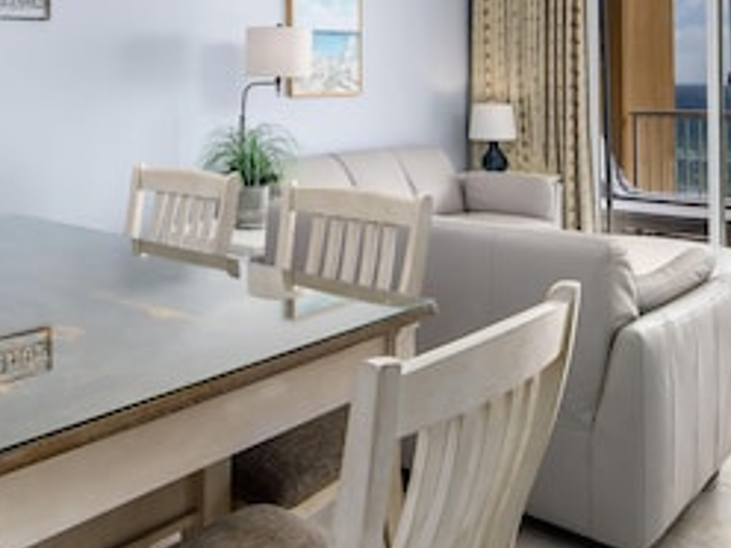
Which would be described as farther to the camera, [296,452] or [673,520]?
[673,520]

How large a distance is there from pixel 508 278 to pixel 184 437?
1.37 meters

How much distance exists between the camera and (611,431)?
7.68 feet

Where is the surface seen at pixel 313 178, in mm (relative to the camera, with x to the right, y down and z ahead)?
(-299, -506, 4808)

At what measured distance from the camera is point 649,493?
7.66ft

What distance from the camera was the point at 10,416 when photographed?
99cm

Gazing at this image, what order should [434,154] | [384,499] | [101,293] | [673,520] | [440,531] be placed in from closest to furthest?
[384,499] < [440,531] < [101,293] < [673,520] < [434,154]

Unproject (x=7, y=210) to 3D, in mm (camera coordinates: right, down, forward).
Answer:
(-1462, -259, 3493)

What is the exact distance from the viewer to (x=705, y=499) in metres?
2.87

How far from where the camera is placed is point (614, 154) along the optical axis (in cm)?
643

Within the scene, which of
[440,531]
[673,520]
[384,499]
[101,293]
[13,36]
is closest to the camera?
[384,499]

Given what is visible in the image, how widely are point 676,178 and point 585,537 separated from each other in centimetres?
424

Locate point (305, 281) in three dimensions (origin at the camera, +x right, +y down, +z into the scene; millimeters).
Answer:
(-124, 15, 1730)

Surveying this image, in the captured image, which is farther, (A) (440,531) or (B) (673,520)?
(B) (673,520)

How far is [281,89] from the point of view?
489 cm

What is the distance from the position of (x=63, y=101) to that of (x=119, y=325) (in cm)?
259

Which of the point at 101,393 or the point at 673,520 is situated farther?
the point at 673,520

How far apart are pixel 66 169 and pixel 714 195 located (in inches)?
158

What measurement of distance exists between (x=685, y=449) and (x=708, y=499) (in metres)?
0.47

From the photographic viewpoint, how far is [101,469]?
3.39 ft

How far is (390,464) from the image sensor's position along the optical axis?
82 cm

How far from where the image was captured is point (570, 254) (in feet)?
7.49

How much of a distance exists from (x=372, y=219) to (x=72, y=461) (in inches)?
45.9
